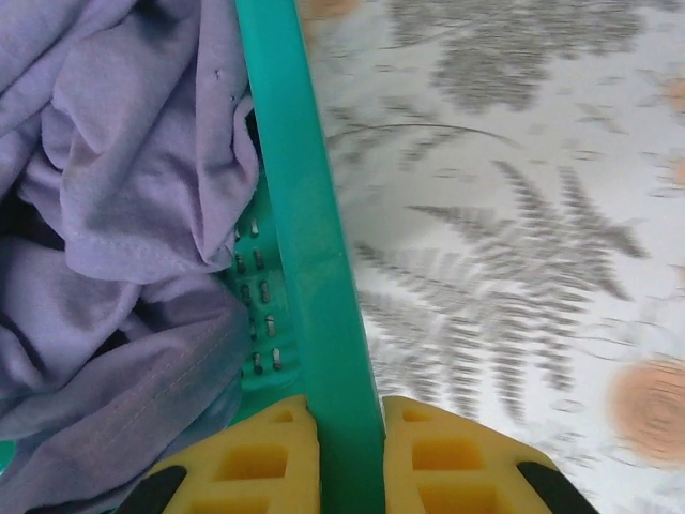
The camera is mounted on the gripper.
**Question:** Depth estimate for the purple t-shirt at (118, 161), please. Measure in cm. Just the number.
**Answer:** 13.8

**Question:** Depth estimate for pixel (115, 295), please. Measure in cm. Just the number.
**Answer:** 15.2

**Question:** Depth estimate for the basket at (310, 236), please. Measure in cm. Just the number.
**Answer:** 8.0

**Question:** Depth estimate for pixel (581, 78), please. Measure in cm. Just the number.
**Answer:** 18.4

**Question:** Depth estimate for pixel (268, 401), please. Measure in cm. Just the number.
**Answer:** 14.7

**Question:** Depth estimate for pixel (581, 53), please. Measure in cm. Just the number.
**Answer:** 18.5

